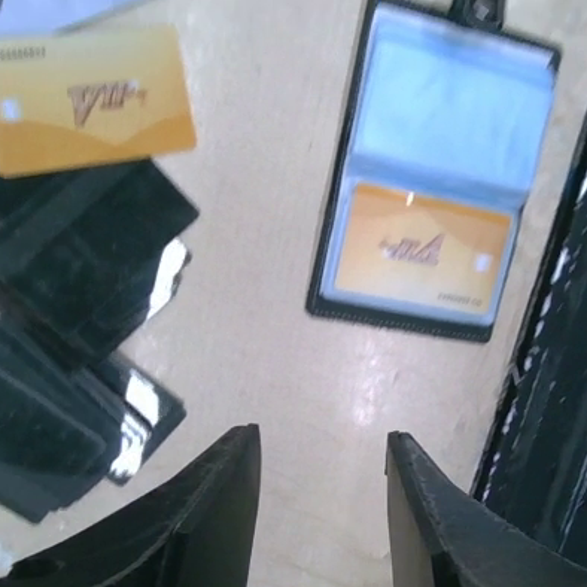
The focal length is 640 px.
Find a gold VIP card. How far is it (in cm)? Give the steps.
Pixel: (84, 102)
Endpoints: (72, 33), (91, 164)
Apparent size = sqrt((91 - 72)^2 + (164 - 33)^2) = 132 px
True size ≈ 5.5 cm
Depth = focal length * true size / apparent size = 640 * 5.5 / 132 = 26.7 cm
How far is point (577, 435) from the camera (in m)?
0.382
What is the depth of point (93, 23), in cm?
27.7
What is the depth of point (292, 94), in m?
0.303
